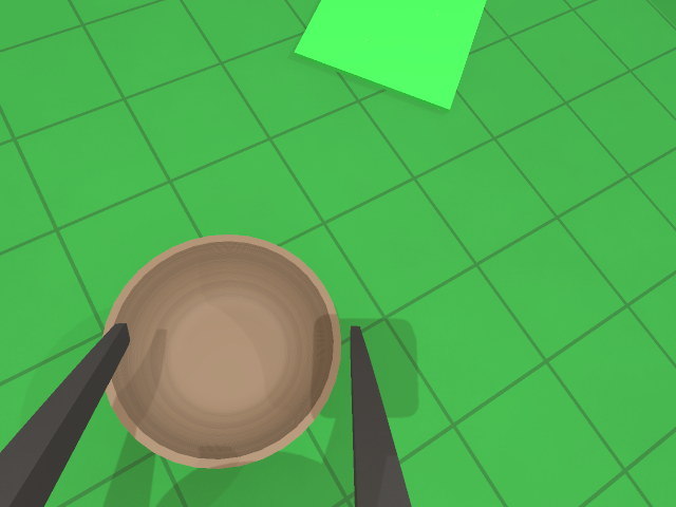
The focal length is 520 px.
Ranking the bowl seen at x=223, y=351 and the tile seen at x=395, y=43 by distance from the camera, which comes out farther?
That's the tile.
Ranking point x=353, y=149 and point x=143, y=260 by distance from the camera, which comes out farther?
That's point x=353, y=149.
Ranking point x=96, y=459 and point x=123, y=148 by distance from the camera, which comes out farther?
That's point x=123, y=148.
